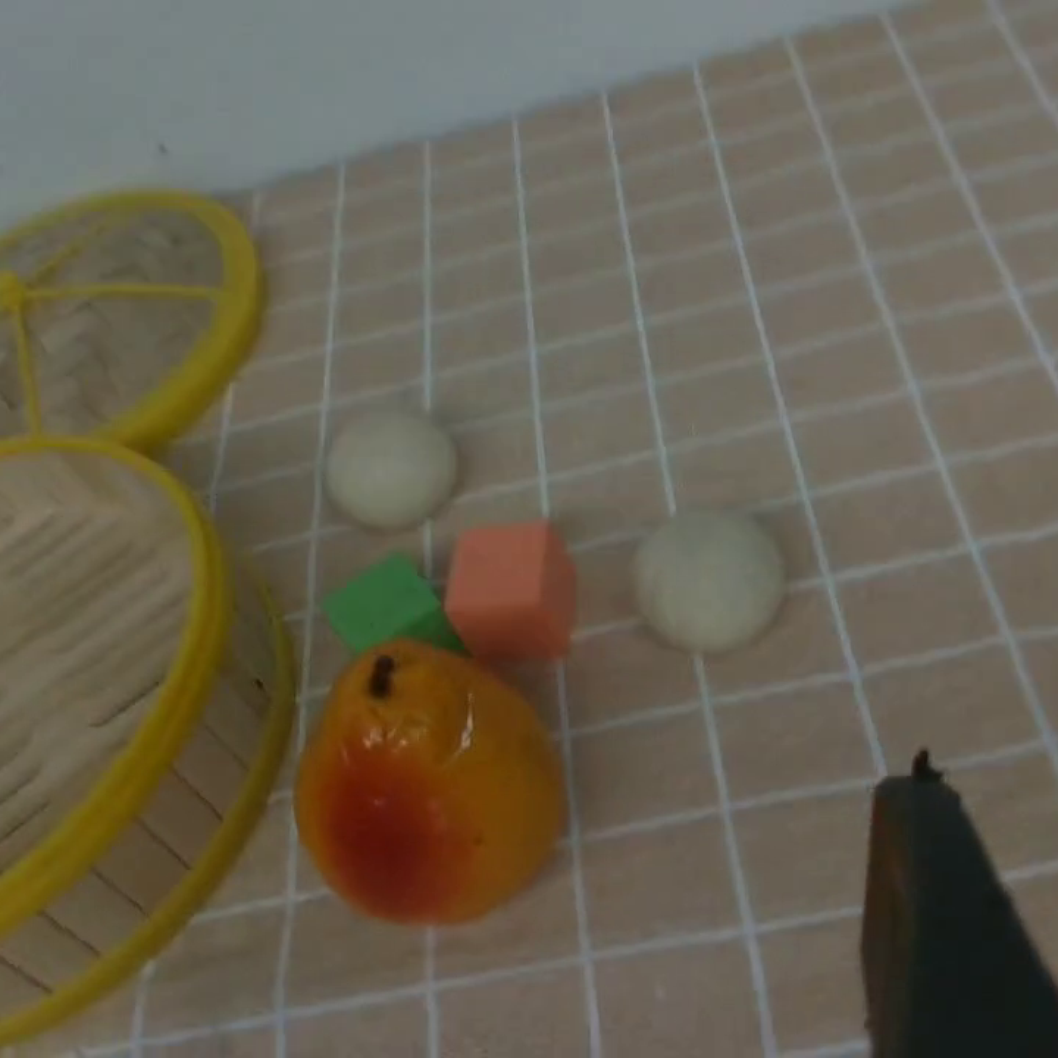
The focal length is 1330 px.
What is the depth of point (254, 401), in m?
0.612
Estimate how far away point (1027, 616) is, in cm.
42.3
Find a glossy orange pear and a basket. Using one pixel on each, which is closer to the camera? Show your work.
Glossy orange pear: at (429, 773), depth ≈ 36.6 cm
Basket: at (12, 607), depth ≈ 53.2 cm
Compare the depths: 36.6 < 53.2
Closer to the camera: glossy orange pear
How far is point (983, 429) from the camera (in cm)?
47.7
